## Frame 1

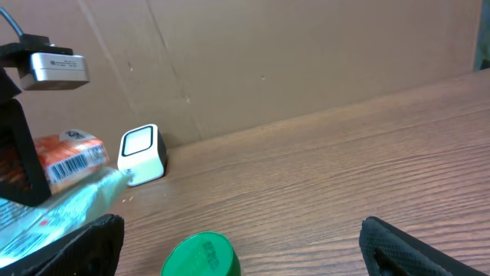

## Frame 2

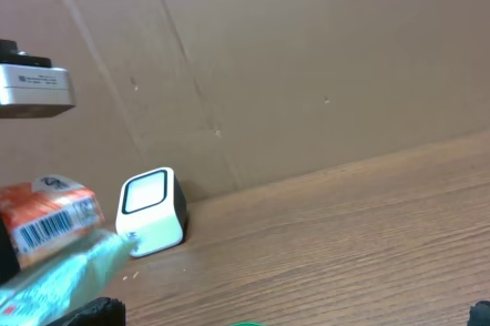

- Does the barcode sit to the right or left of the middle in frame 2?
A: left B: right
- A
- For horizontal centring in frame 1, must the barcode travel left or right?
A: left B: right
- B
